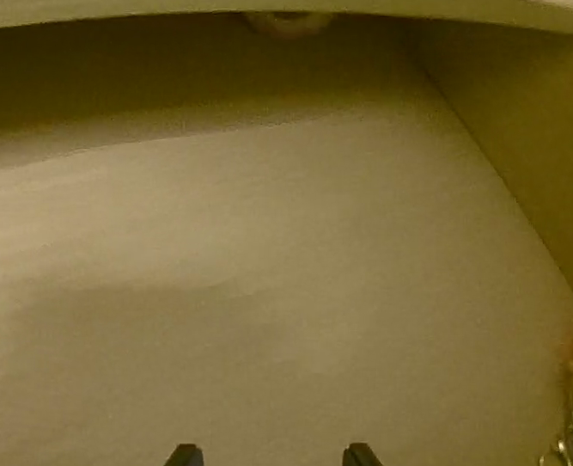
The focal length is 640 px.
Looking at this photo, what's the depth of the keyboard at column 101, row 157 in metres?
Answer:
I can't see the keyboard here.
Point to the pale wooden drawer.
Answer:
column 97, row 268
If I'm looking through this camera, how far away is the surface at column 537, row 287 in metres?
Answer:
0.356 meters.
